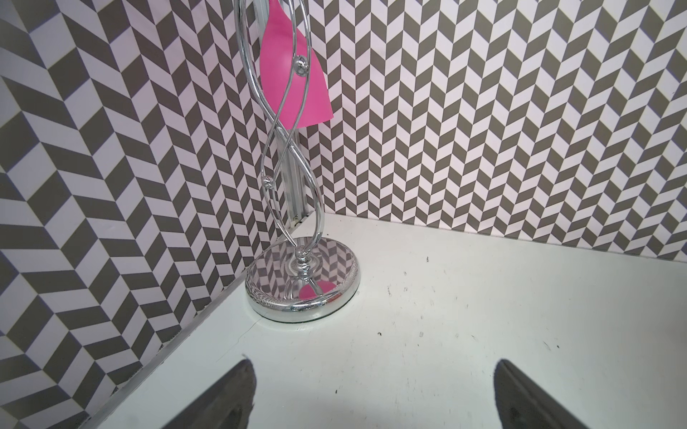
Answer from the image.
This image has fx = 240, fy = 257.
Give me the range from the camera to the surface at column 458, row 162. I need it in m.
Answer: 0.411 metres
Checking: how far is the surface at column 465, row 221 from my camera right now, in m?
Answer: 0.453 metres
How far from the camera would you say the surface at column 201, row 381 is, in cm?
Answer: 8.1 centimetres
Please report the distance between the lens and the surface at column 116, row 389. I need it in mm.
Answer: 253 millimetres
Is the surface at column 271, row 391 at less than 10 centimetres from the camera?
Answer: no
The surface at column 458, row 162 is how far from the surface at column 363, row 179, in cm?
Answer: 17.2 centimetres
